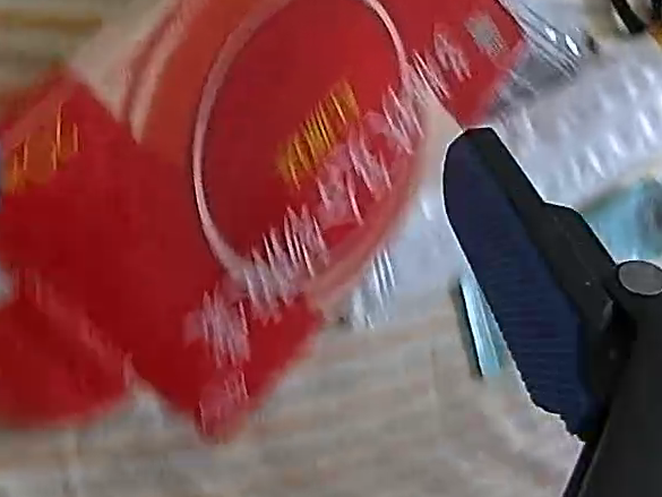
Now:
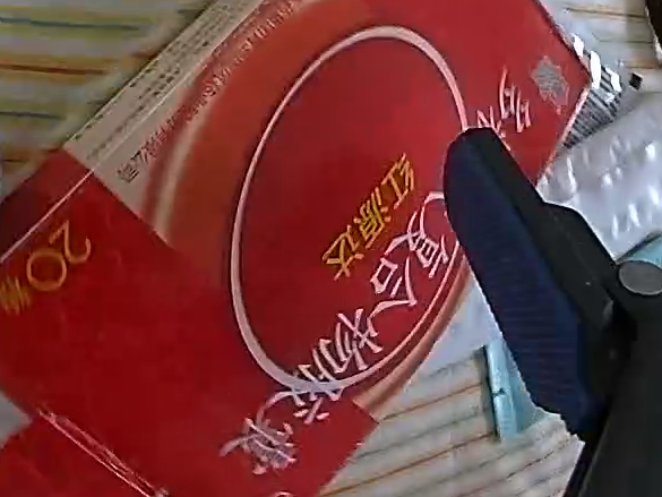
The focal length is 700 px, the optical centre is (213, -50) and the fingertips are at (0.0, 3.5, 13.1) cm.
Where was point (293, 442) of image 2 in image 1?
[253, 334]
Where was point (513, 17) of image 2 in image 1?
out of view
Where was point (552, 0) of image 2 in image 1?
out of view
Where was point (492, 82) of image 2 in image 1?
[430, 31]
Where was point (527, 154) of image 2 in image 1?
[469, 98]
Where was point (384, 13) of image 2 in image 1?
out of view
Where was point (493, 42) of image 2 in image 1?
out of view
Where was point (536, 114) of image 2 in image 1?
[473, 62]
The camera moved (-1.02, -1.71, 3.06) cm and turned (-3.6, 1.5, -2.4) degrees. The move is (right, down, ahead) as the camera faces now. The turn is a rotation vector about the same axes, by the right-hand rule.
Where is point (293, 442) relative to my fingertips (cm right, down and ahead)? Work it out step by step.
Match in image 1: (253, 334)
Lens distortion: too large to triangulate
Estimated depth ≈ 10.3 cm
Right of the camera ≈ 1.4 cm
Down from the camera ≈ 8.9 cm
From the fingertips = (right, down, depth) - fingertips = (1.4, 8.9, 10.3) - (0.0, 3.5, 13.1) = (1.4, 5.4, -2.8) cm
Between the fingers? no
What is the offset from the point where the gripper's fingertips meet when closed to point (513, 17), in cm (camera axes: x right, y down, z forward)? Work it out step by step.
Match in image 1: out of view, so can't triangulate
Estimated depth ≈ 15.0 cm
Right of the camera ≈ 6.9 cm
Down from the camera ≈ 1.5 cm
From the fingertips = (right, down, depth) - fingertips = (6.9, 1.5, 15.0) - (0.0, 3.5, 13.1) = (6.9, -2.0, 1.9) cm
Between the fingers? no
